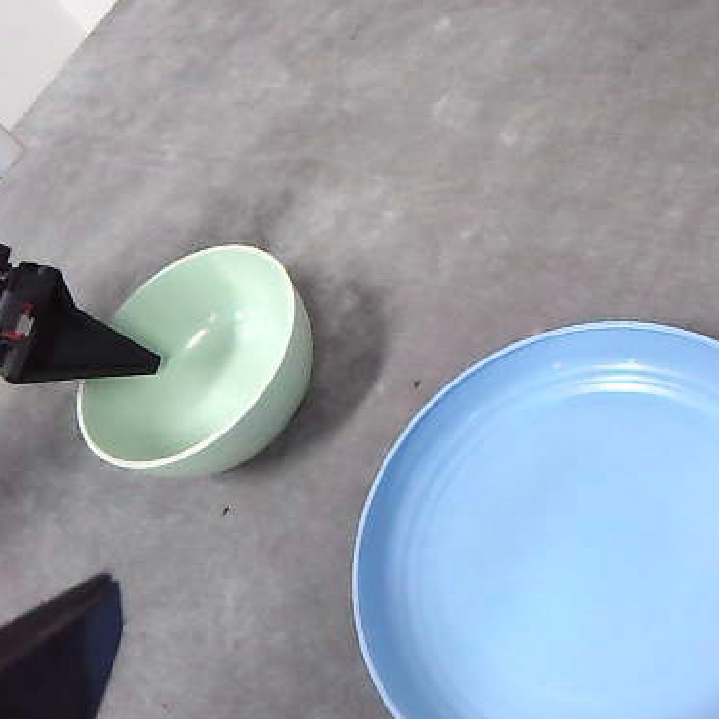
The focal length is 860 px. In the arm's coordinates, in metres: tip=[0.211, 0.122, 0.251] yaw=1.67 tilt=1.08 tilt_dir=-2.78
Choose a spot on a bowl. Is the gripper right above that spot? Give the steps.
Bowl: pixel (222, 368)
Where the gripper would land: below the image
Gap right in the image ≈ -0.231 m
Gap up in the image ≈ 0.260 m
Image right, in the arm's axes = (cos(yaw), sin(yaw)) = (cos(1.67), sin(1.67)) = (-0.099, 0.995)
Image up, in the arm's axes = (-sin(yaw), cos(yaw)) = (-0.995, -0.099)
Move = gap right × image right + gap up × image up = -0.231 × (-0.099, 0.995) + 0.260 × (-0.995, -0.099) = (-0.236, -0.256) m
Target = tip + move = (0.211, 0.122) + (-0.236, -0.256) = (-0.025, -0.134) m
Distance to move = √((-0.236)² + (-0.256)²) = 0.348 m
Lined up (within 0.02 m)? 0.348 ≥ 0.02, so no
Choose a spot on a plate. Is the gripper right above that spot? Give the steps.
Plate: pixel (606, 560)
Where the gripper would land: below the image
Gap right in the image ≈ -0.029 m
Gap up in the image ≈ 0.107 m
Image right, in the arm's axes = (cos(yaw), sin(yaw)) = (cos(1.67), sin(1.67)) = (-0.099, 0.995)
Image up, in the arm's axes = (-sin(yaw), cos(yaw)) = (-0.995, -0.099)
Move = gap right × image right + gap up × image up = -0.029 × (-0.099, 0.995) + 0.107 × (-0.995, -0.099) = (-0.104, -0.039) m
Target = tip + move = (0.211, 0.122) + (-0.104, -0.039) = (0.107, 0.083) m
Distance to move = √((-0.104)² + (-0.039)²) = 0.111 m
Lined up (within 0.02 m)? 0.111 ≥ 0.02, so no
